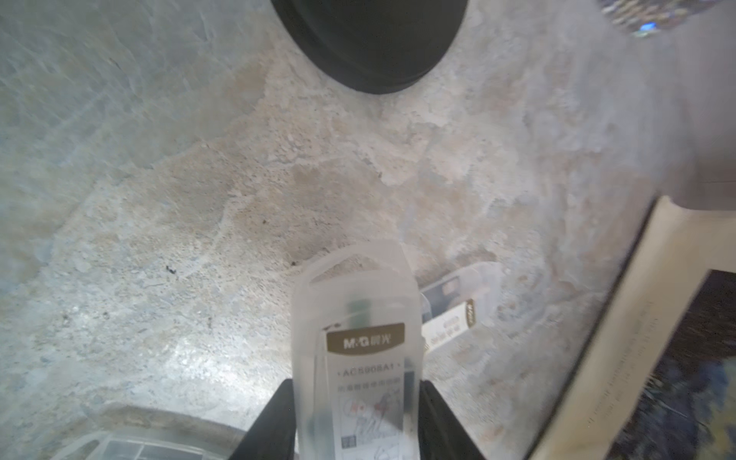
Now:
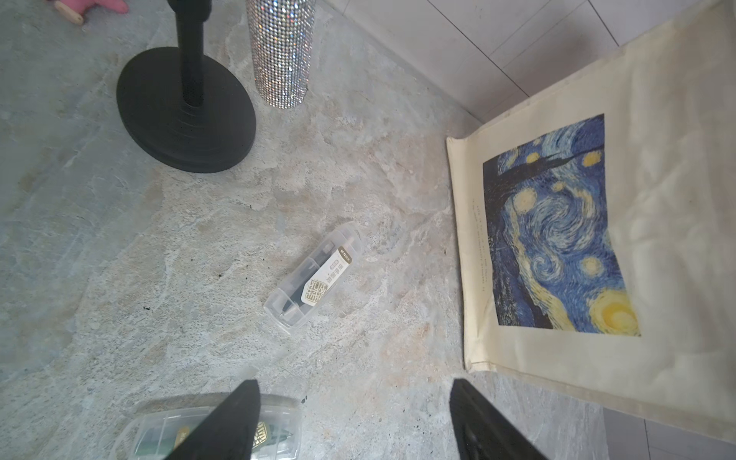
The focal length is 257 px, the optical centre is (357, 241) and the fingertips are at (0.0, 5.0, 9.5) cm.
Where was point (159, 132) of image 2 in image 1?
out of view
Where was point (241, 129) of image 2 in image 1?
[434, 34]
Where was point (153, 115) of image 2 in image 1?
out of view
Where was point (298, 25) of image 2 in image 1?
out of view
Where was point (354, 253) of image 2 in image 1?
[481, 313]
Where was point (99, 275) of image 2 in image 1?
[115, 185]
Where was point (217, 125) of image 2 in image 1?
[404, 5]
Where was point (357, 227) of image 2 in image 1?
[496, 272]
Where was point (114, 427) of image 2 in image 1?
[65, 425]
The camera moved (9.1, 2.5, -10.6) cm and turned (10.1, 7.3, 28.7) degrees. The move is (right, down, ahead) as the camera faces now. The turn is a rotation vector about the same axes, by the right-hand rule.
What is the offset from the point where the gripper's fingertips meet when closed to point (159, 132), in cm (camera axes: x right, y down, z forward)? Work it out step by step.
Match in image 1: out of view, so can't triangulate
Depth ≈ 22.4 cm
Right of the camera ≈ -17.2 cm
Down from the camera ≈ -8.9 cm
Offset = (right, down, depth) - fingertips = (-17.2, -8.9, 22.4) - (0.0, 5.0, 9.5) = (-17.2, -13.9, 12.9) cm
Would the fingertips close on that exact spot? no
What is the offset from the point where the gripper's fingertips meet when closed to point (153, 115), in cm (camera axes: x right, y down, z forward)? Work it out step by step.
Match in image 1: out of view, so can't triangulate
Depth ≈ 22.3 cm
Right of the camera ≈ -17.7 cm
Down from the camera ≈ -10.3 cm
Offset = (right, down, depth) - fingertips = (-17.7, -10.3, 22.3) - (0.0, 5.0, 9.5) = (-17.7, -15.3, 12.8) cm
Would the fingertips close on that exact spot? no
